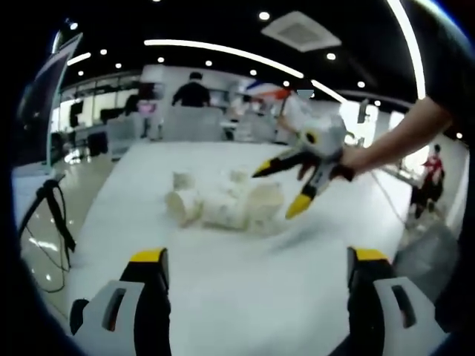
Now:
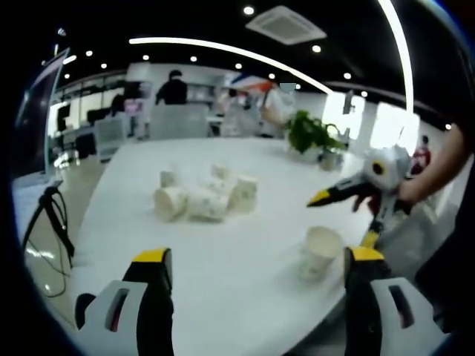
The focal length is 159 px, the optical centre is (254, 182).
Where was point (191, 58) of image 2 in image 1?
[206, 63]
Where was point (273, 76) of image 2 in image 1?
[287, 84]
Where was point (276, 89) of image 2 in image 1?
[293, 96]
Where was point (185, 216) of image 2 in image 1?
[199, 221]
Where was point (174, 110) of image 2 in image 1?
[188, 112]
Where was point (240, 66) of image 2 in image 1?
[255, 72]
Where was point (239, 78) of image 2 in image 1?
[254, 85]
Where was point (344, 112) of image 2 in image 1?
[359, 121]
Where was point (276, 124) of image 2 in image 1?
[292, 131]
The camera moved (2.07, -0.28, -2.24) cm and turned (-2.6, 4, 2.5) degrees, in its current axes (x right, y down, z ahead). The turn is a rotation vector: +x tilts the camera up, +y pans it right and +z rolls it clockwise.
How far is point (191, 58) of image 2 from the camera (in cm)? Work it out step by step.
Match in image 1: (206, 63)
Lens distortion: too large to triangulate
Depth by eye ≈ 337.5 cm
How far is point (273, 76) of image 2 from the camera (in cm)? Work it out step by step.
Match in image 1: (287, 84)
Lens distortion: too large to triangulate
Depth by eye ≈ 487.3 cm
